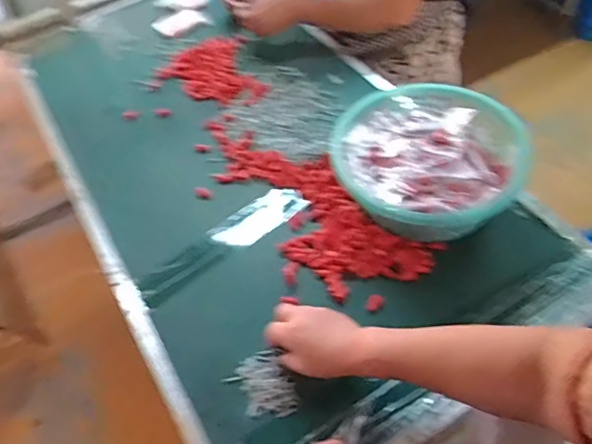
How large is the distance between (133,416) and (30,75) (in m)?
0.88

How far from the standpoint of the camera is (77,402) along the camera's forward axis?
1306mm

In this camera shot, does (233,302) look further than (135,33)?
No

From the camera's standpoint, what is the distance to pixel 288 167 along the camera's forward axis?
84.3cm

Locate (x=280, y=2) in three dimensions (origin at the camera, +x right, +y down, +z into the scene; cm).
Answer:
(-3.2, -47.2, 108.1)

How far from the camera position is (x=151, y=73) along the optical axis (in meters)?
1.04

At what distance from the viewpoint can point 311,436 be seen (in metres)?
0.58

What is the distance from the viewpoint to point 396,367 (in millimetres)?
519

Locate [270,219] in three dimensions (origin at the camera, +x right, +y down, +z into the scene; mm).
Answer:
(-42, -4, 827)

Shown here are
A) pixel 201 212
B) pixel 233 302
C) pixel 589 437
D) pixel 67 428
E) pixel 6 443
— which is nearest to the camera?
pixel 589 437

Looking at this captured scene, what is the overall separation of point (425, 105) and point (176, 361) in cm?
55.1

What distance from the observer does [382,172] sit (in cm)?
70.8

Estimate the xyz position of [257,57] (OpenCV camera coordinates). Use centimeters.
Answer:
(-8.3, -35.8, 109.2)

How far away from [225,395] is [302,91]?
23.67 inches

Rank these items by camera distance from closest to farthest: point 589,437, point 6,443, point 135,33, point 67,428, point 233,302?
point 589,437, point 233,302, point 135,33, point 67,428, point 6,443

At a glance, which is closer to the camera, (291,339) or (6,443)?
(291,339)

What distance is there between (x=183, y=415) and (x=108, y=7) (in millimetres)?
1113

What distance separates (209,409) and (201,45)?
79.6 cm

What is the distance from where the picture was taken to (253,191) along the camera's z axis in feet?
2.76

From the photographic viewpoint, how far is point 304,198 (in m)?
0.82

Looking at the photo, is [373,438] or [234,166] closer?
[373,438]

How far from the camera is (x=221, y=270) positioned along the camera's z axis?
2.455 ft

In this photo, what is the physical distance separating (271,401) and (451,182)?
374 mm
